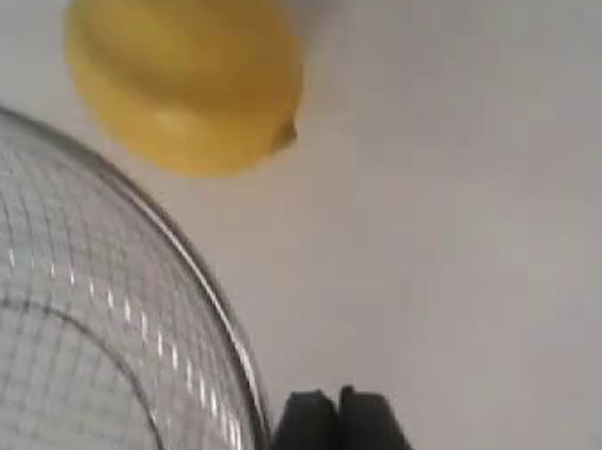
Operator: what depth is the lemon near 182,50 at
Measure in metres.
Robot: Close to 0.207 metres.
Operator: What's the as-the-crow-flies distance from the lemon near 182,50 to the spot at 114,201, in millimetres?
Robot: My estimate is 39 millimetres.
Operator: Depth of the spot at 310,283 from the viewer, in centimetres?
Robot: Close to 25.6 centimetres.
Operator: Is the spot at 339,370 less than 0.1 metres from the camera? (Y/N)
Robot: N
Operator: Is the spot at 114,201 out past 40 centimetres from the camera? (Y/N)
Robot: N
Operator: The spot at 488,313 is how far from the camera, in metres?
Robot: 0.247 metres from the camera.
